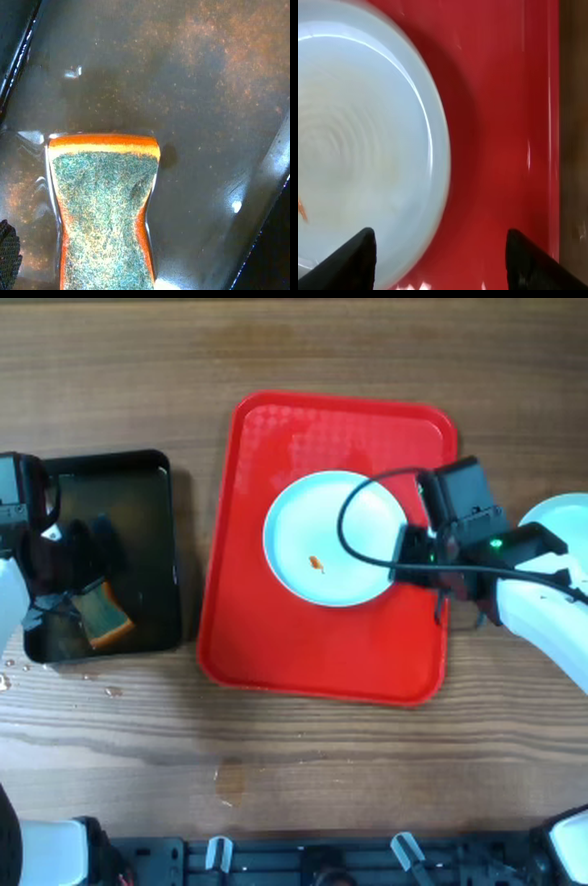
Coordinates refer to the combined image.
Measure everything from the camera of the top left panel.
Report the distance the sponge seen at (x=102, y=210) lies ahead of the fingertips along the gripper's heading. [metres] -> 0.031 m along the approach axis.
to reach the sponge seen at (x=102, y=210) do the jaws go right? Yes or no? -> no
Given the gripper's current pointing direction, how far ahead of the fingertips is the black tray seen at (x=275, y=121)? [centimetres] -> That'd be 8.3 cm.
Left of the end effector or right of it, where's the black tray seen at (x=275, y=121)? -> Hmm, right.
